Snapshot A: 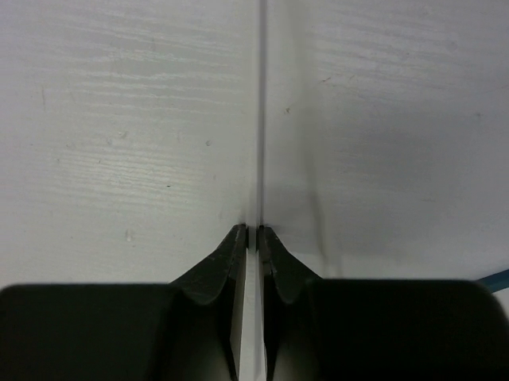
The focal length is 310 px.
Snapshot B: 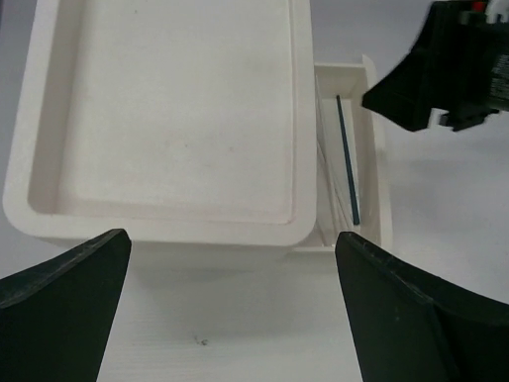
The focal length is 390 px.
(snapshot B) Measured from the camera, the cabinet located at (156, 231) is 237 mm away.
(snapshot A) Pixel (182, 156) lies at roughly 137 mm from the camera.
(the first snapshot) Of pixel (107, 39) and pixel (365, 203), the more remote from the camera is pixel (365, 203).
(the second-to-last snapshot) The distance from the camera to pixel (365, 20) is 112 mm.
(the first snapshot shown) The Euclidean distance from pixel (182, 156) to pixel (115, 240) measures 59 mm.
